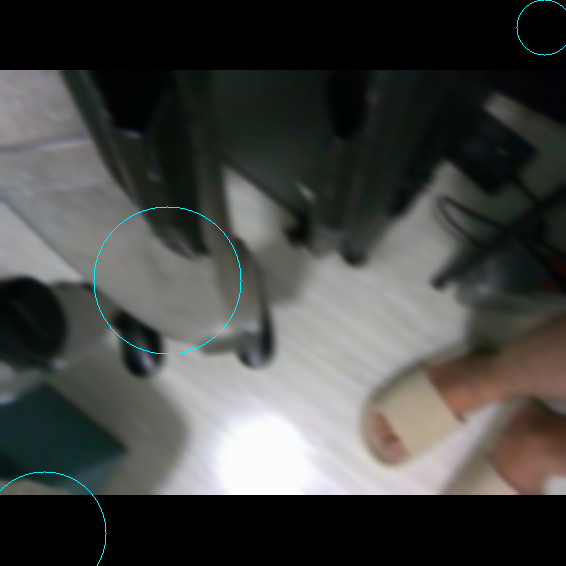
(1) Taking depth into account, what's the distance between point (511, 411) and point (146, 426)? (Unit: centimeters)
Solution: I'd say 59.3 centimetres.
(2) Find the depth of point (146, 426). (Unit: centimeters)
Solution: 60.1 centimetres, roughly.
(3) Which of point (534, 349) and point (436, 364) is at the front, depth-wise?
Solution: Point (534, 349) is the nearer one.
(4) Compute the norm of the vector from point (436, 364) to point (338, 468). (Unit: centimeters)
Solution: Straight line: 23.0 centimetres.
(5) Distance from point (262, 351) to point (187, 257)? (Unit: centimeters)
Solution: Straight line: 50.3 centimetres.
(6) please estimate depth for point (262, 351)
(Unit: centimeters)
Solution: Around 59.7 centimetres.
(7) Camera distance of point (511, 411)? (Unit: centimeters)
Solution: It's roughly 56.7 centimetres from the lens.
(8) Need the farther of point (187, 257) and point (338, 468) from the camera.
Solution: I'd go with point (338, 468).
